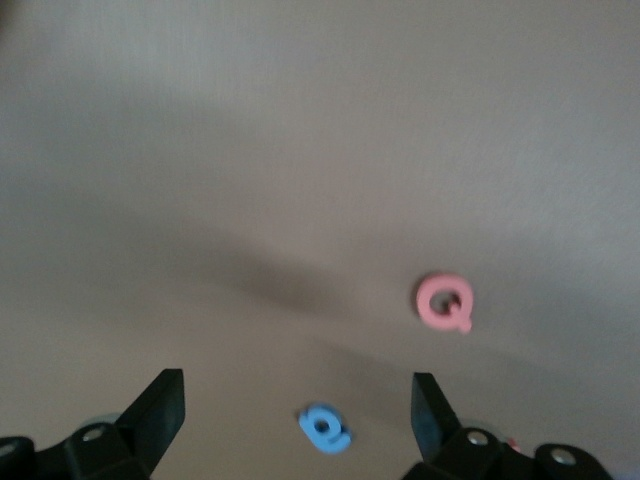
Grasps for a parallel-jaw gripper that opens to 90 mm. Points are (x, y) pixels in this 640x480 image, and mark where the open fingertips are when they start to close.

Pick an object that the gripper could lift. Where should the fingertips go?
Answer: [[404, 324], [483, 276]]

